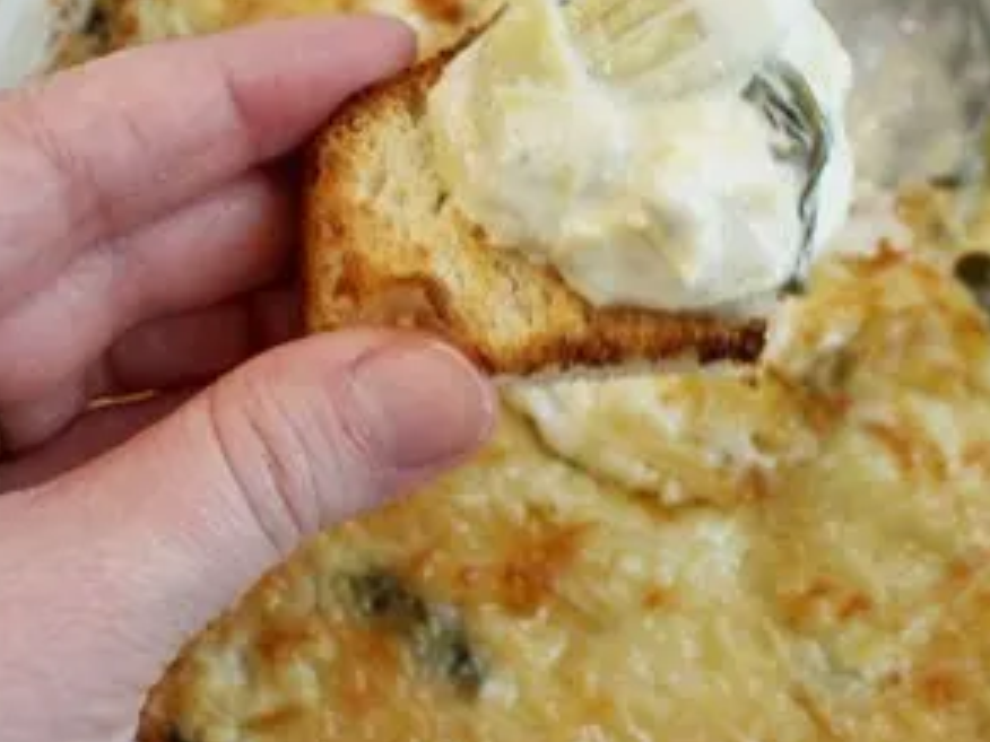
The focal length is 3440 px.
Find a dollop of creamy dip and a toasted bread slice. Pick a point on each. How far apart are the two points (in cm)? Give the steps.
Dollop of creamy dip: at (662, 130), depth ≈ 43.2 cm
Toasted bread slice: at (456, 262), depth ≈ 44.9 cm
Gap across the image ≈ 3.2 cm
Depth gap = 44.9 - 43.2 = 1.7 cm
Straight-line distance = √(gap across the image² + depth gap²) = √(3.2² + 1.7²) = 3.6 cm
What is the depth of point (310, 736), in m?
0.481
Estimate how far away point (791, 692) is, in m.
0.482
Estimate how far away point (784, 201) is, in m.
0.437
